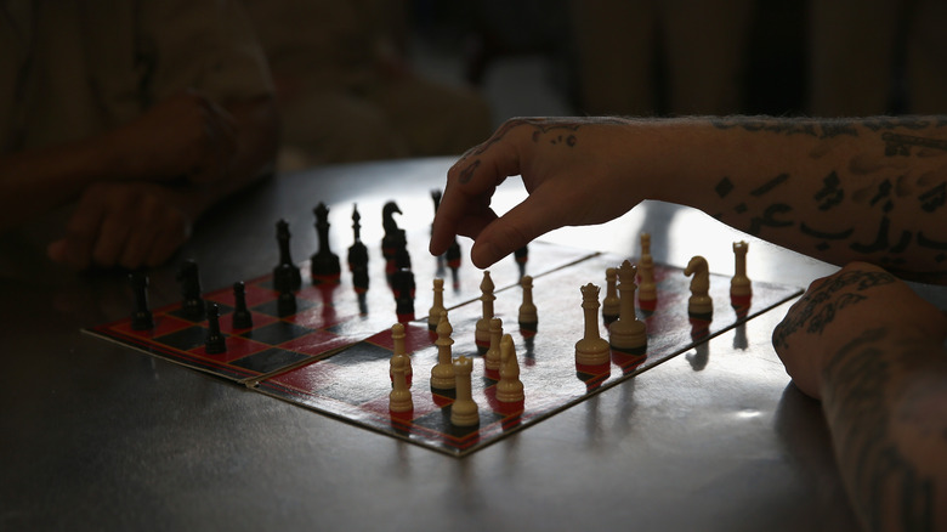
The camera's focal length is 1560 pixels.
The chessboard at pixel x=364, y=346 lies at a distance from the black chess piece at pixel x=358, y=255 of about 18.0 cm.
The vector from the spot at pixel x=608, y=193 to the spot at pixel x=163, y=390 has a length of 33.6 cm.
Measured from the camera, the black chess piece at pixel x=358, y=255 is 129.1 cm away.
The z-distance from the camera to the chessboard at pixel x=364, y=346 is 112.4 cm.
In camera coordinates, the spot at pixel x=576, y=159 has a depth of 107.4 cm.
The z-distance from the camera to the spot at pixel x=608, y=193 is 107.4 cm.
